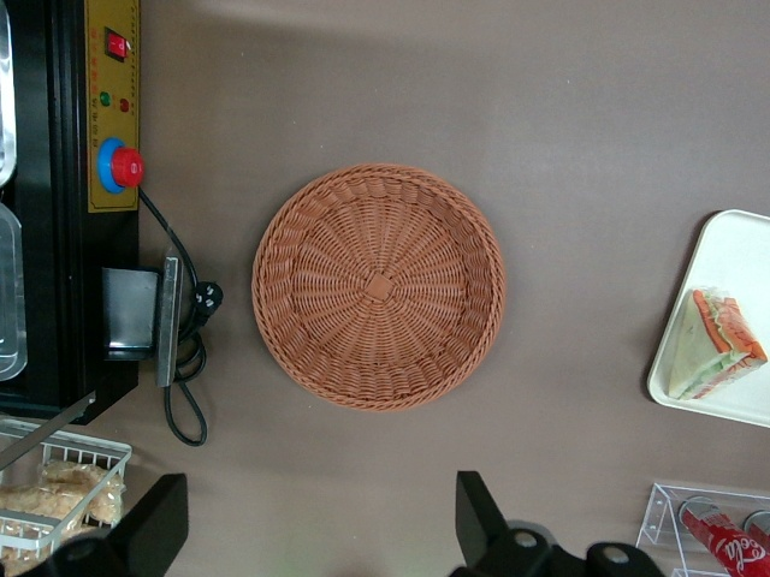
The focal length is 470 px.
The distance separating the tray at 730,259 and the basket at 378,281 is roughly 44 centimeters.
The basket at 378,281 has a width of 29 centimeters.
